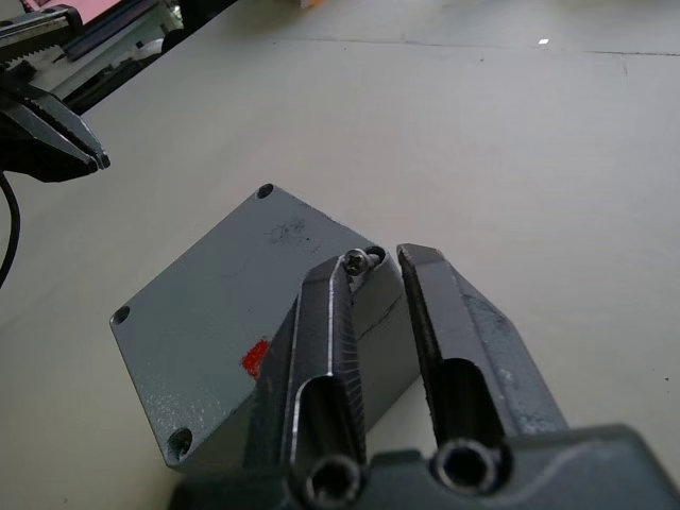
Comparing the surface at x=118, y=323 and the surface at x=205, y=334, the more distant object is the surface at x=118, y=323.
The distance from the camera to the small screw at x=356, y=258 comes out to 10.7 cm.
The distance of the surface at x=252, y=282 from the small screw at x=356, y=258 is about 4.1 cm.
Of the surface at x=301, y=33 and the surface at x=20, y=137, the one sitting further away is the surface at x=301, y=33.
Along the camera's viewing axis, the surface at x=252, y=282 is 13.2 cm out.
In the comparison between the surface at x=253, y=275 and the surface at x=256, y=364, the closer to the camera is the surface at x=256, y=364.
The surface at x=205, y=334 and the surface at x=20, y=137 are 9.4 cm apart.
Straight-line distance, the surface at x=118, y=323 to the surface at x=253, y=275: 5.8 cm.
